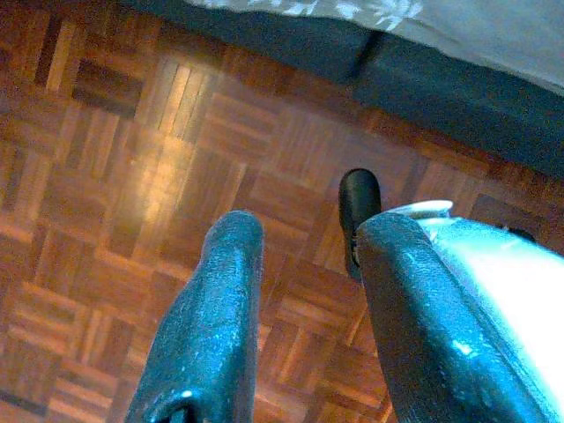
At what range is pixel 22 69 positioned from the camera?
0.677m

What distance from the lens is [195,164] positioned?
2.201 ft

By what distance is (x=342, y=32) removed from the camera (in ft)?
1.311

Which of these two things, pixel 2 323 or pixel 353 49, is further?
pixel 2 323

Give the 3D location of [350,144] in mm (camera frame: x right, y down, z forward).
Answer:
(121, -121, 637)

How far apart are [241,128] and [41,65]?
0.405 metres

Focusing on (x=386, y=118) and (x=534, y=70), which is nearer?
(x=534, y=70)

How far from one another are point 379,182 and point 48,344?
0.767 m

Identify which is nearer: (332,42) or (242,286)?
(242,286)

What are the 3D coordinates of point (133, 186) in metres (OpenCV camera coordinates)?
(-0.291, -0.048, 0.687)

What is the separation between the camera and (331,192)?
65.5 cm

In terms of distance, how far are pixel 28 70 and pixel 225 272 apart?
0.822 meters

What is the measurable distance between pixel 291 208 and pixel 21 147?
1.800 feet

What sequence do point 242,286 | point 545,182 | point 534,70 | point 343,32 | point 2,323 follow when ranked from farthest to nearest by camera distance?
point 2,323 → point 545,182 → point 343,32 → point 534,70 → point 242,286

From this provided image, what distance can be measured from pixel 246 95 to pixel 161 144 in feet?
0.610

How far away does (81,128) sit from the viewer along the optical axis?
2.232 feet

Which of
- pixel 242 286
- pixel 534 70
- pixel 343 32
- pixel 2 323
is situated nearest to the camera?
pixel 242 286

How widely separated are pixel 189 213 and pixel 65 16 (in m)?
0.432

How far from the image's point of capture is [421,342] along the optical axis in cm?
6.0

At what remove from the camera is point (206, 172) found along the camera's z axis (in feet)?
2.199

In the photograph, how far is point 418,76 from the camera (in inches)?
15.74

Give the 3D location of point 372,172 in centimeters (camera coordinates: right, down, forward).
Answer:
(16.1, -7.0, 64.0)

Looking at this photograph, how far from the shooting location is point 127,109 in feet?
2.188
